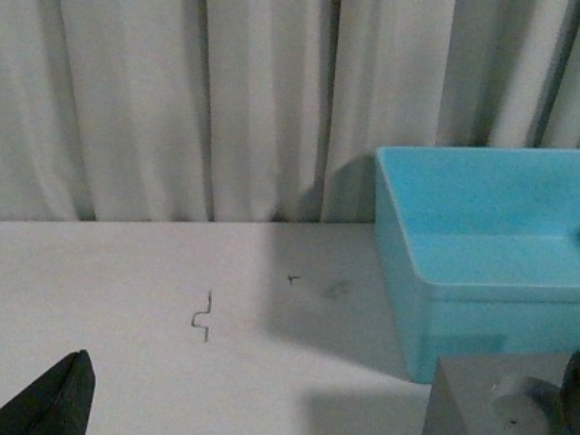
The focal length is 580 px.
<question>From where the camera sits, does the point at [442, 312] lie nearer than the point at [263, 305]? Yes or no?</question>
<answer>Yes.</answer>
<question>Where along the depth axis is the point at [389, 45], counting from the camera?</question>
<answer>0.535 m.</answer>
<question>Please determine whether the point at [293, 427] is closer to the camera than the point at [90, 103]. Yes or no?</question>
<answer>Yes.</answer>
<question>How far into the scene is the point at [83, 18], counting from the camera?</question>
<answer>0.523 m.</answer>
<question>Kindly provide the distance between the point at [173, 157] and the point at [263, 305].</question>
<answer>0.192 m.</answer>
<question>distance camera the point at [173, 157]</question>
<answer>0.608 m.</answer>
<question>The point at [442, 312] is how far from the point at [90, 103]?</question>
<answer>0.388 m.</answer>
